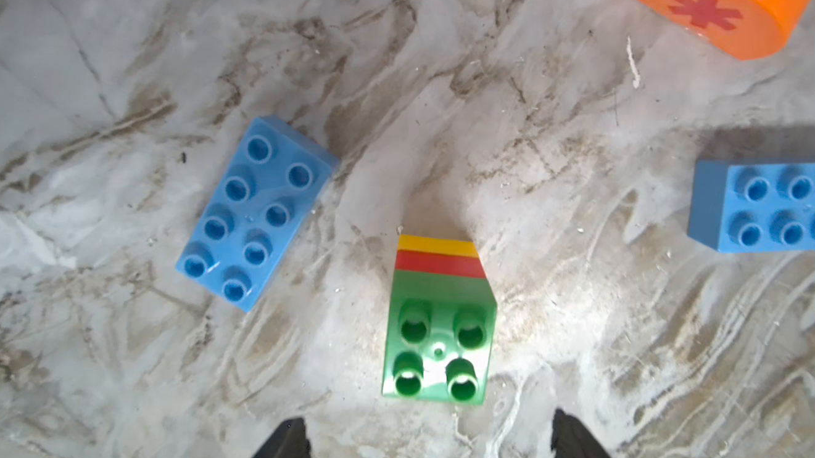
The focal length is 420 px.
Distance the end effector must still advance to come level with the red asterisk at [706, 12]?
About 91 mm

What's the lateral misalignment of the red asterisk at [706, 12] relative to the jaws?
Right by 93 mm

Looking through the wrist camera, do I go up or down to face the red asterisk at [706, 12] head-on?
Up

